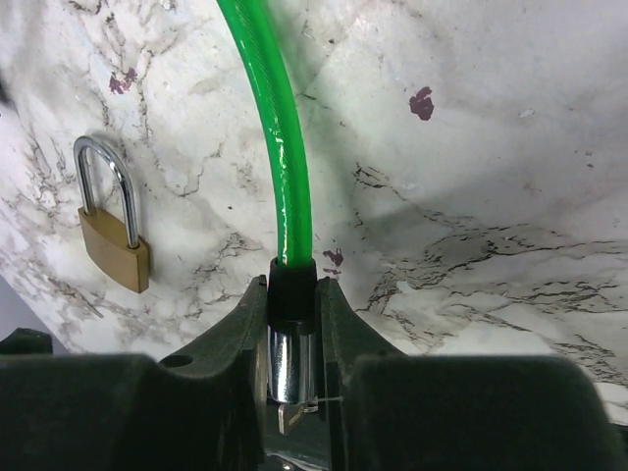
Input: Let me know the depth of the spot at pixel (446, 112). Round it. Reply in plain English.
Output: Seen from the camera, the spot at pixel (446, 112) lies at a depth of 12cm.
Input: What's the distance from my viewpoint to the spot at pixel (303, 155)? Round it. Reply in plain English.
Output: In this image, the depth of the spot at pixel (303, 155) is roughly 12cm.
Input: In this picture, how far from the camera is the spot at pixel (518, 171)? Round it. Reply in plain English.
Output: The spot at pixel (518, 171) lies at roughly 11cm from the camera.
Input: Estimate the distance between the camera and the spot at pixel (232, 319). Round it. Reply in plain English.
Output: Seen from the camera, the spot at pixel (232, 319) lies at a depth of 10cm.
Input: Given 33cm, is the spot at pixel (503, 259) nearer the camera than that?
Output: Yes.
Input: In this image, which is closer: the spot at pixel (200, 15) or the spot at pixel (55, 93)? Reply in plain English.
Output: Comparing the spot at pixel (200, 15) with the spot at pixel (55, 93), the nearer to the camera is the spot at pixel (200, 15).
